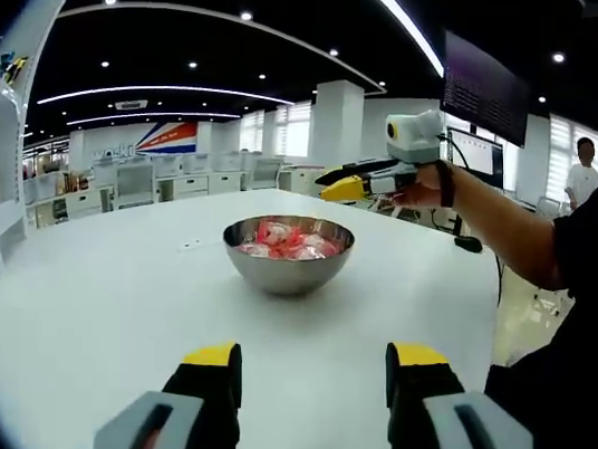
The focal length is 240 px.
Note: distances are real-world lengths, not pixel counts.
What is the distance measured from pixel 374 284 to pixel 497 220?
23.7cm

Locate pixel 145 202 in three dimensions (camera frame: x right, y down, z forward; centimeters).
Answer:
(-149.5, -22.3, 193.3)

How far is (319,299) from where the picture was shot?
0.343 m

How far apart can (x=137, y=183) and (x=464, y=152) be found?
2461 millimetres

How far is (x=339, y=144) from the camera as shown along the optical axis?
13.604 ft

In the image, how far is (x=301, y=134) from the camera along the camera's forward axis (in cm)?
557.7

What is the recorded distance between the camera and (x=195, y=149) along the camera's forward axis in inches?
265.92

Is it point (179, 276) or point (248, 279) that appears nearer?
point (248, 279)

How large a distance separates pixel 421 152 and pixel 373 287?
0.767ft

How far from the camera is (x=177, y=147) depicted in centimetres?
643.4

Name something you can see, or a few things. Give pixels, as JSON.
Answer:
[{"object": "steel bowl", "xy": [288, 254]}, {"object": "big white worktop", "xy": [95, 296]}]

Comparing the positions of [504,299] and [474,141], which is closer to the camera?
[474,141]

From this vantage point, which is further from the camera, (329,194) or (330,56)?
(330,56)

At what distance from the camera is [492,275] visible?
410mm

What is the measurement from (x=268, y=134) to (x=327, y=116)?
2298 mm

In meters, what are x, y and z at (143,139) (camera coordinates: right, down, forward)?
(-5.011, -2.749, 5.975)

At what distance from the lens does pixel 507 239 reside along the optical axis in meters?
0.249

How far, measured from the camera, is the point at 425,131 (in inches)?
10.72
